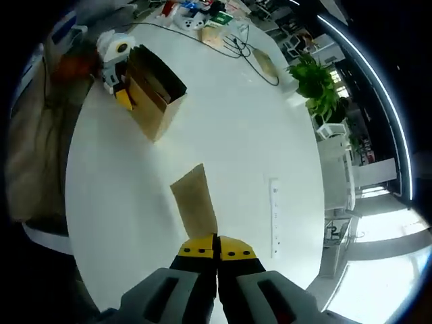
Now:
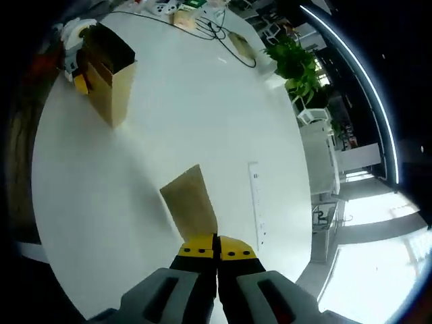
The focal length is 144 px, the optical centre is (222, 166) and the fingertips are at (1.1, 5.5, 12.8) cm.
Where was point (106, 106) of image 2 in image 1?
[152, 125]
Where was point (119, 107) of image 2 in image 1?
[163, 126]
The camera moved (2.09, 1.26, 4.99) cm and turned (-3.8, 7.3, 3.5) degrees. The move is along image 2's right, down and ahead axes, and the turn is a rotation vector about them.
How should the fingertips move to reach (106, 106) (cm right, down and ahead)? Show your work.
In image 1: (152, 125)
Lens distortion: too large to triangulate
Estimated depth: about 15.0 cm
Right of the camera: about -17.6 cm
Down from the camera: about -9.1 cm
Offset = (right, down, depth) - fingertips = (-17.6, -9.1, 15.0) - (1.1, 5.5, 12.8) = (-18.7, -14.6, 2.2) cm
If I closed now, would that point be between the fingertips? no
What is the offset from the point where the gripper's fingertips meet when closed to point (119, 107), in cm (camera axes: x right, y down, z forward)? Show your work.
In image 1: (163, 126)
Lens distortion: too large to triangulate
Estimated depth: about 16.7 cm
Right of the camera: about -16.1 cm
Down from the camera: about -9.2 cm
Offset = (right, down, depth) - fingertips = (-16.1, -9.2, 16.7) - (1.1, 5.5, 12.8) = (-17.2, -14.7, 3.9) cm
If I closed now, would that point be between the fingertips? no
